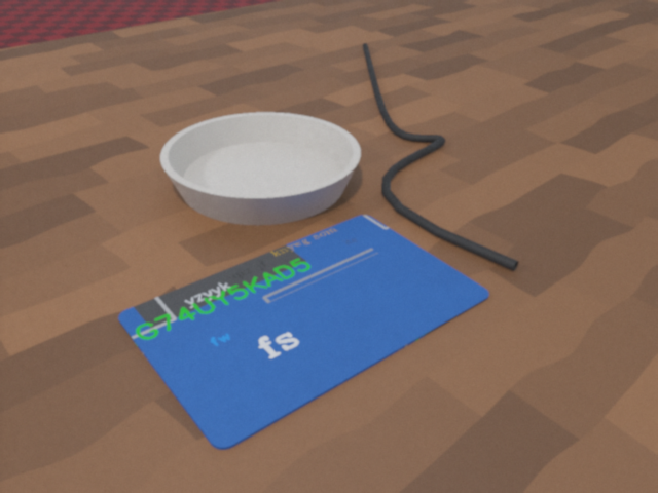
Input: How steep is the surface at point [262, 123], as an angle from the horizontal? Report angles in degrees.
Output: ~68°
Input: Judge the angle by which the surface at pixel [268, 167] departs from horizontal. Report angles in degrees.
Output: ~0°
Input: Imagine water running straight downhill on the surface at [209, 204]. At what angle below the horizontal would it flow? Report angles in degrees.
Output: ~67°
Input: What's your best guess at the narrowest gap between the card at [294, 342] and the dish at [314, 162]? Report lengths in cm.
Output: ~0.9 cm
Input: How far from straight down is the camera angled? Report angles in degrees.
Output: ~56°
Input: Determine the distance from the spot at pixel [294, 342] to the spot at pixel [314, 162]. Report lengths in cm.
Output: ~9.5 cm
